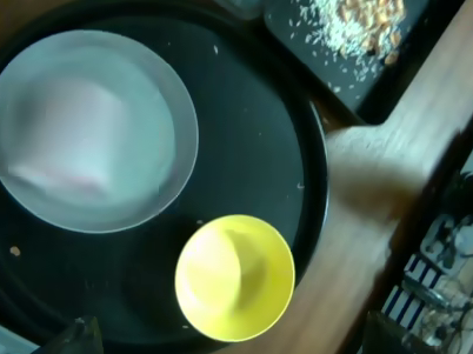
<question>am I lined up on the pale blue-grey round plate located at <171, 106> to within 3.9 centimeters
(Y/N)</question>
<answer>N</answer>
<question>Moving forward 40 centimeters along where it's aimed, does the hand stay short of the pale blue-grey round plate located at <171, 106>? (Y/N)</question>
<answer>N</answer>
